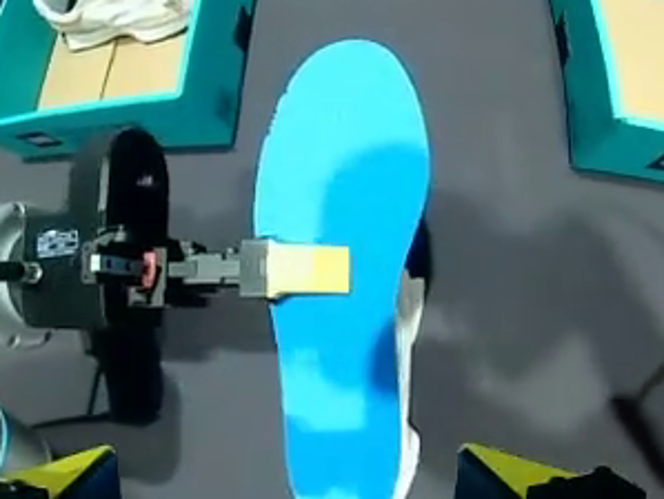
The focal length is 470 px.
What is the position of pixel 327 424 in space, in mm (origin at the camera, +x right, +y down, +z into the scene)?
(-1, 86, 222)

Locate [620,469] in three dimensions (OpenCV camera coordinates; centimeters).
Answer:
(33.5, 23.8, 41.9)

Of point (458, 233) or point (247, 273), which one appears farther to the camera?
point (458, 233)

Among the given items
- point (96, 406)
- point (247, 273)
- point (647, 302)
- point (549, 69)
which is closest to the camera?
point (247, 273)

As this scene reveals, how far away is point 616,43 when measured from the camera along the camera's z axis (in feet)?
1.56

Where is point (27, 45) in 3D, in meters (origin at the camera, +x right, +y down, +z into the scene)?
(-0.471, -0.340, 0.586)

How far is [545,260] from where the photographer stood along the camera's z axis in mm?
471

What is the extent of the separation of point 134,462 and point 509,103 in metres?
0.64

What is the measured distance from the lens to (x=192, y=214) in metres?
0.55

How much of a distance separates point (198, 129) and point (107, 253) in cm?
35.2

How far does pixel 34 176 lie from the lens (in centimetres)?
61.5

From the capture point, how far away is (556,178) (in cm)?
47.9

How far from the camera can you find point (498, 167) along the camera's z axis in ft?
1.62

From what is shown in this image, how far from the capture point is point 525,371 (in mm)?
459

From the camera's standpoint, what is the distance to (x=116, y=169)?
0.22 m

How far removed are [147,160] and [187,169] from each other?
1.065ft

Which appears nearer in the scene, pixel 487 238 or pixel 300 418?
pixel 300 418

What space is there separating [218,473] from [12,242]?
0.39 metres

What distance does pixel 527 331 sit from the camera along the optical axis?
46.4 centimetres

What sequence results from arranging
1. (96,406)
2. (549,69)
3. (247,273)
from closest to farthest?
1. (247,273)
2. (549,69)
3. (96,406)

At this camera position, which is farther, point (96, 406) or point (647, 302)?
point (96, 406)

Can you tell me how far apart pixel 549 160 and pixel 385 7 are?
27.5cm

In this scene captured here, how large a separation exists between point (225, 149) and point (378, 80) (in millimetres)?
350
